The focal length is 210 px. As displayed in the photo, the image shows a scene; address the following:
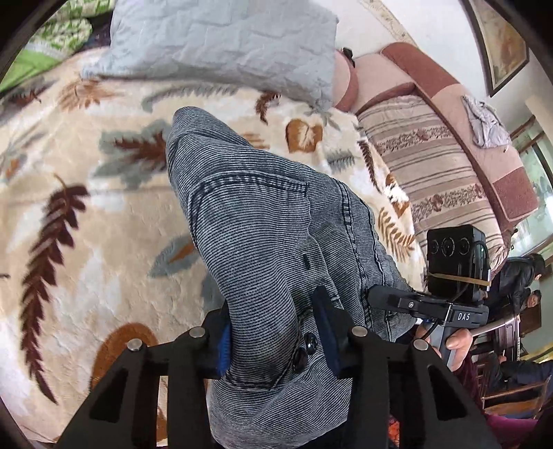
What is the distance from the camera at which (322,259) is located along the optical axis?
137 millimetres

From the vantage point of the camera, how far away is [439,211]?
49.8 cm

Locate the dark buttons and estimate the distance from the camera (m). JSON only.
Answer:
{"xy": [304, 352], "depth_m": 0.099}

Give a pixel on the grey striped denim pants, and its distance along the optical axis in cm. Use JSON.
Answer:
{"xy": [263, 221], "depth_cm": 10.9}

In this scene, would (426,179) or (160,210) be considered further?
(426,179)

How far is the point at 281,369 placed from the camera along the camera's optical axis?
8.9cm

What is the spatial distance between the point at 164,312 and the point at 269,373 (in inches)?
4.82

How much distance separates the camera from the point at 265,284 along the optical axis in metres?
0.097

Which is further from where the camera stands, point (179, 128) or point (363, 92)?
point (363, 92)

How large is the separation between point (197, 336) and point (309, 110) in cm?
61.6

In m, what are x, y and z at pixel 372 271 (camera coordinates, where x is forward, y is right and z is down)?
(0.162, 0.080, 0.028)

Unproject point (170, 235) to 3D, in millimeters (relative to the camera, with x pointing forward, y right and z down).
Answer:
(196, -106, -3)

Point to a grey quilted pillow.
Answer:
(221,45)

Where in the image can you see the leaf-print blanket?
(69, 207)

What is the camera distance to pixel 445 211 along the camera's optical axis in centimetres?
48.9

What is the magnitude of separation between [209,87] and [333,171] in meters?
0.325

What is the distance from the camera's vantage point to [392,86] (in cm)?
62.8

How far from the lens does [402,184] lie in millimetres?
577

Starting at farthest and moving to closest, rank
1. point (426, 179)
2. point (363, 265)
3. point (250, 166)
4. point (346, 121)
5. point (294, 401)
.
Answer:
point (346, 121), point (426, 179), point (363, 265), point (250, 166), point (294, 401)

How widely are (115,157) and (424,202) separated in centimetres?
73.4

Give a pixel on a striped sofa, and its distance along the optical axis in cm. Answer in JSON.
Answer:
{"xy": [436, 166], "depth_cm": 52.5}

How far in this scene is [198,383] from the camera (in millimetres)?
53
